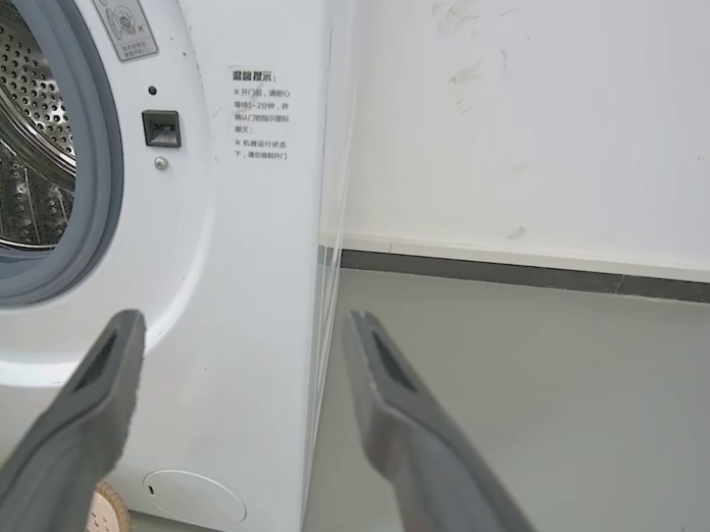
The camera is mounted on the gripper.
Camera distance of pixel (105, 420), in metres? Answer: approximately 0.076 metres
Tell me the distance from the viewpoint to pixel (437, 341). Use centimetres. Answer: approximately 88.3 centimetres
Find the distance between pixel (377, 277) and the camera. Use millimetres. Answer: approximately 1031 millimetres
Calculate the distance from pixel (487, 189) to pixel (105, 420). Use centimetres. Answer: approximately 91.1 centimetres
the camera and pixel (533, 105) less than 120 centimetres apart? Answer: yes
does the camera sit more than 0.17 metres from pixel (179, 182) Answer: yes
